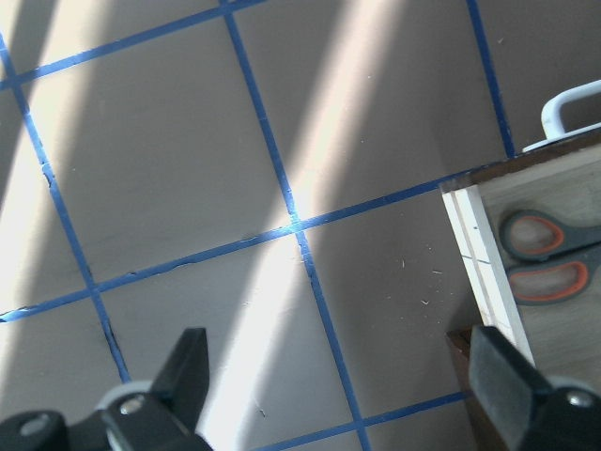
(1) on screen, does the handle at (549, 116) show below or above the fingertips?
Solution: above
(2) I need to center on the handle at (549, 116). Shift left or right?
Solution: right
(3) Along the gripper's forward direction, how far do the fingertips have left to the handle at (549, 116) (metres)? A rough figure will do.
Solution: 0.18
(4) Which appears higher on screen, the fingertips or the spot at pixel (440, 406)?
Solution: the fingertips
